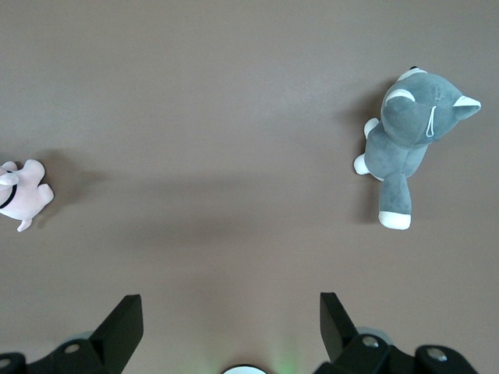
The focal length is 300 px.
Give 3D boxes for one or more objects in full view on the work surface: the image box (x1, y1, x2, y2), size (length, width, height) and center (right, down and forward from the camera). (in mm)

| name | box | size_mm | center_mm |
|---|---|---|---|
| gray plush husky | [354, 67, 481, 230] | [252, 124, 152] | [250, -66, 527] |

